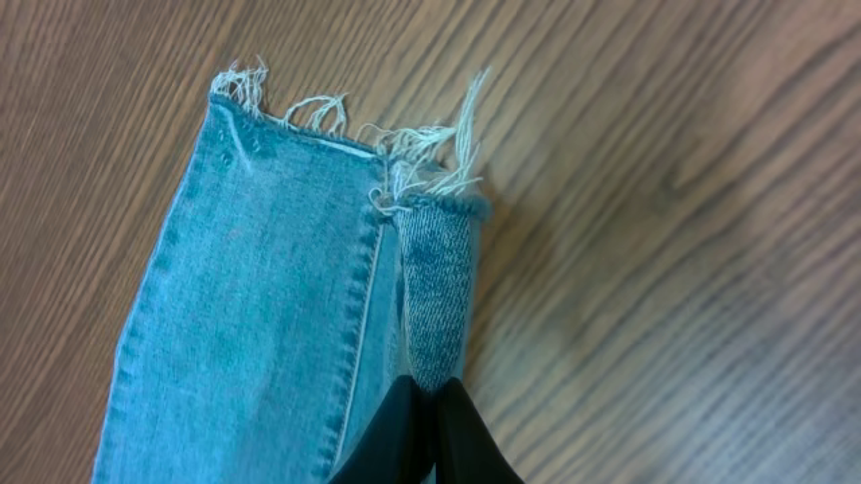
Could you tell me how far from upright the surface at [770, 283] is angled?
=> Around 90 deg
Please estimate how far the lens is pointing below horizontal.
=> Around 76 deg
